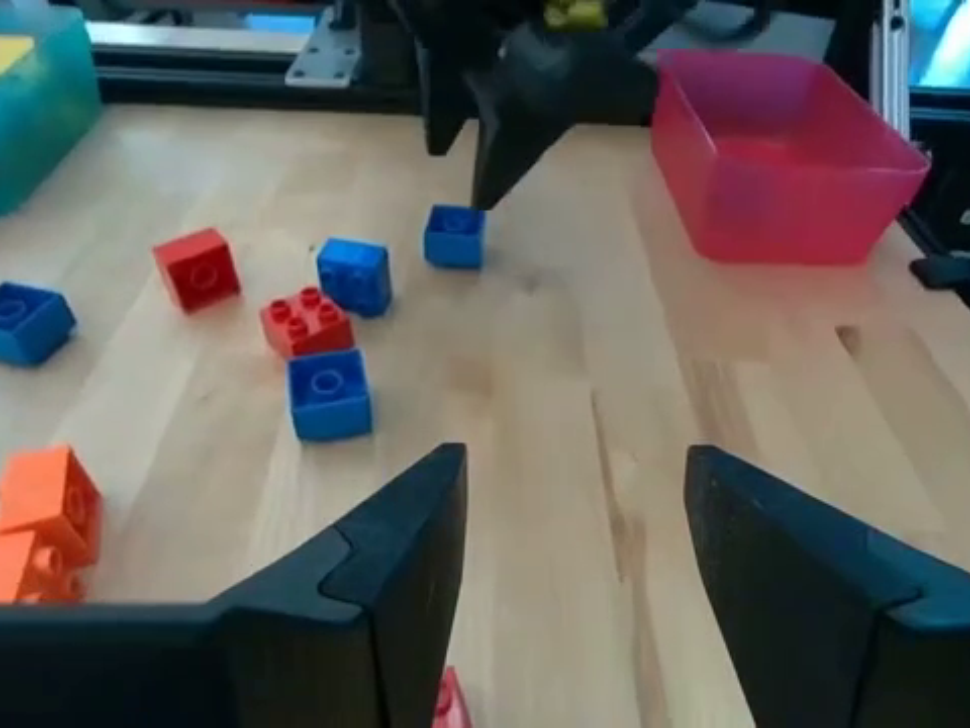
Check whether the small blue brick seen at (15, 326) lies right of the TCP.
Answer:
Nope.
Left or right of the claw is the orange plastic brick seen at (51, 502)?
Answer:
left
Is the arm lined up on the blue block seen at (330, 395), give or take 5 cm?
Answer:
Nope.
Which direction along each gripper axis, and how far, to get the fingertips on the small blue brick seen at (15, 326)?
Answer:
Left by 24.0 cm, then down by 2.7 cm, then forward by 18.7 cm.
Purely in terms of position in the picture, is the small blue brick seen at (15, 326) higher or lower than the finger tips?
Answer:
Higher.
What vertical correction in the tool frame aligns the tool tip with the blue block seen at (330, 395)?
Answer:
Down by 4.8 cm.
